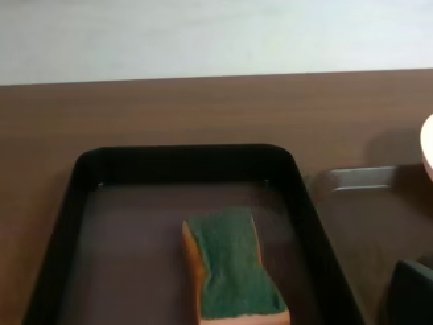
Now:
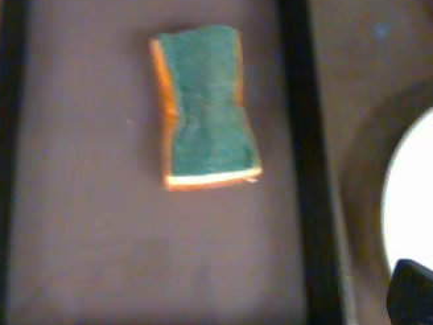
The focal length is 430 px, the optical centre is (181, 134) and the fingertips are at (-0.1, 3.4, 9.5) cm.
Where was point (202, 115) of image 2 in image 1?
[227, 268]
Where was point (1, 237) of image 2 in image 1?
out of view
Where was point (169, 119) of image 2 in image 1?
[198, 279]
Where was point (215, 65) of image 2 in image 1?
[236, 232]
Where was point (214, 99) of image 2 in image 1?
[237, 255]
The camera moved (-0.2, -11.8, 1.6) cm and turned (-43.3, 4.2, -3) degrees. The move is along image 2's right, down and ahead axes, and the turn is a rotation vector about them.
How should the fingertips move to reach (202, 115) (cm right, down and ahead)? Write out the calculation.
Match in image 1: (227, 268)
Lens distortion: small
Without the rotation = (227, 268) rotated by (43.3, -4.2, 3) degrees = (197, -74)
Parallax in y = -74 - 115 = -189 px
Pixels from centre = -74 - 134 = -208 px
Depth = (focal length * move down - pixels from centre * move ahead) / parallax = (430 * (-11.8) - (-208) * 1.6) / (-189) = (-5074 - (-332.8)) / (-189) = -4741.2 / (-189) = 25.1 cm
Right of the camera = (x - centre x) * depth / focal length = (202 - 181) * 25.1 / 430 = 1.2 cm
Down from the camera = (y - centre y) * depth / focal length = (115 - 134) * 25.1 / 430 = -1.1 cm
From the fingertips = (right, down, depth) - fingertips = (1.2, -1.1, 25.1) - (-0.1, 3.4, 9.5) = (1.3, -4.5, 15.6) cm
Between the fingers? no
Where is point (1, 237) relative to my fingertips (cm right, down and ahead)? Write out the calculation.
Match in image 1: out of view, so can't triangulate
Depth: about 24.5 cm
Right of the camera = (x - centre x) * depth / focal length = (1 - 181) * 24.5 / 430 = -10.3 cm
Down from the camera = (y - centre y) * depth / focal length = (237 - 134) * 24.5 / 430 = 5.9 cm
From the fingertips = (right, down, depth) - fingertips = (-10.3, 5.9, 24.5) - (-0.1, 3.4, 9.5) = (-10.2, 2.5, 15.0) cm
Between the fingers? no
